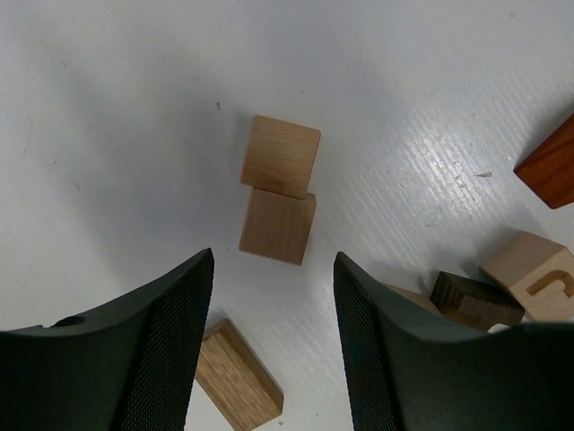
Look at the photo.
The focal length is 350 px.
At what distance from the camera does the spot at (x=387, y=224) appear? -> 18.1 centimetres from the camera.
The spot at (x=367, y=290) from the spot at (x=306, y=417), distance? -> Around 14.5 centimetres, point to point.
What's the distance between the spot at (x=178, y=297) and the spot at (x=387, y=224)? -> I'd say 11.5 centimetres.
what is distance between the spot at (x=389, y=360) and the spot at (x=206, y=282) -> About 9.1 centimetres apart.
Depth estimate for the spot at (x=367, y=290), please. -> Close to 10.1 centimetres.
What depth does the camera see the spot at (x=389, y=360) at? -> Roughly 6.6 centimetres.
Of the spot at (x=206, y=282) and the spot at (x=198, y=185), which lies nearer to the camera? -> The spot at (x=206, y=282), by the look of it.
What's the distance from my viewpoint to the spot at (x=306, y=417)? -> Looks like 20.7 centimetres.
